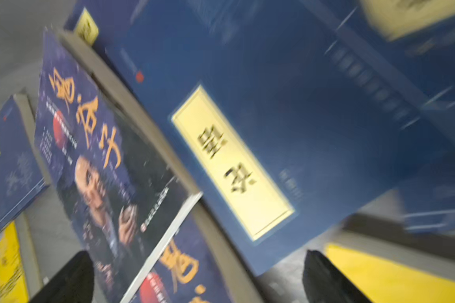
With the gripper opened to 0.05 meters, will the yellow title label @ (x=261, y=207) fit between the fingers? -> yes
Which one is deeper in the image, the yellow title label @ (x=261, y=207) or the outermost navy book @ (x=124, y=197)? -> That would be the outermost navy book.
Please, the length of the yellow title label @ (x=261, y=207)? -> That's around 0.092 meters.
